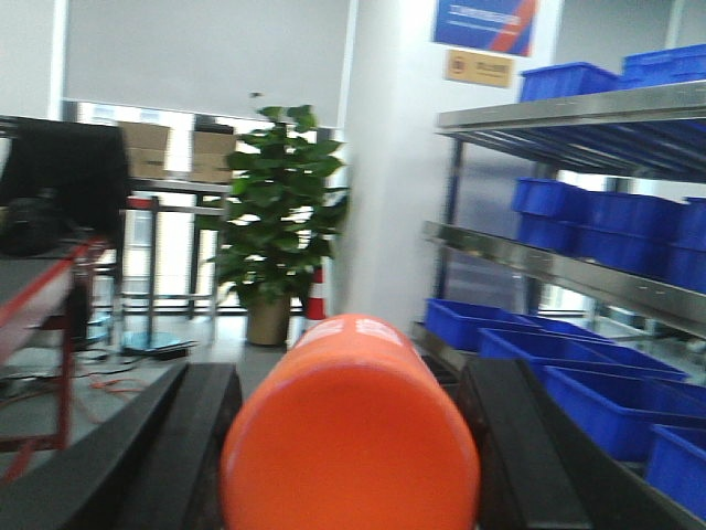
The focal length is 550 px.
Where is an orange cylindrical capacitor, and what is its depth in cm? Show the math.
Location: (351, 424)
Edges: (233, 421), (464, 421)
Apparent span = 464 - 233 = 231 px
Actual span ≈ 3.7 cm
Depth = focal length · actual span / apparent span = 550 · 3.7 / 231 = 8.8 cm
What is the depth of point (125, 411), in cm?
8.8
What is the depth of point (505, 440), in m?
0.083
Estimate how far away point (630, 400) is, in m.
1.582
